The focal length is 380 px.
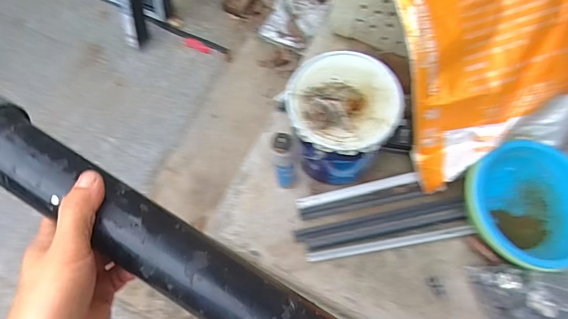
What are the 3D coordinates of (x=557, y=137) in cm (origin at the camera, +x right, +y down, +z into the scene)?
(89.7, -7.3, 123.4)

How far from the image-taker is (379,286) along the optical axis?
1.15 metres

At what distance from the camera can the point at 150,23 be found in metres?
1.72

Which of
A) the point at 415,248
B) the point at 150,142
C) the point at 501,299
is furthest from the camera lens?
the point at 150,142

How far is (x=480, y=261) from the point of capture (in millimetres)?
1137

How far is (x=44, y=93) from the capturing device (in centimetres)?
162.2

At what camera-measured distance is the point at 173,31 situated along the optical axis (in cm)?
174.3

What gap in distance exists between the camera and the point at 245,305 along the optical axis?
25.8 cm

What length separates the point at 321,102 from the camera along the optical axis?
1005 millimetres

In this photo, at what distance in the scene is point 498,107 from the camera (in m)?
1.10

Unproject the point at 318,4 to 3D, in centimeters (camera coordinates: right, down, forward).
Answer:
(16.4, -73.1, 177.2)

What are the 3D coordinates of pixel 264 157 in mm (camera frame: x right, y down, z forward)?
(-66, -7, 1283)

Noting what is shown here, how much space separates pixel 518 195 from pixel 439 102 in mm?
433

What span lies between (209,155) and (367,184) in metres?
0.60

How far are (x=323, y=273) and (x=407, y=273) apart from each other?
0.26 m

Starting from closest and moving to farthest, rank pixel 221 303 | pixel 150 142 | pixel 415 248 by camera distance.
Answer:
1. pixel 221 303
2. pixel 415 248
3. pixel 150 142

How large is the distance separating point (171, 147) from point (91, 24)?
0.87 metres

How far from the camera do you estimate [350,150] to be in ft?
3.13

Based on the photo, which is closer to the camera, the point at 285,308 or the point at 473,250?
the point at 285,308

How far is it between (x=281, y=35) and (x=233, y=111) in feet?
1.39

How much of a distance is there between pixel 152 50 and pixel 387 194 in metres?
1.22

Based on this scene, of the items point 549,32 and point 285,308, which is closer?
point 285,308

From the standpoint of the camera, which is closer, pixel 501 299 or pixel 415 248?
pixel 501 299
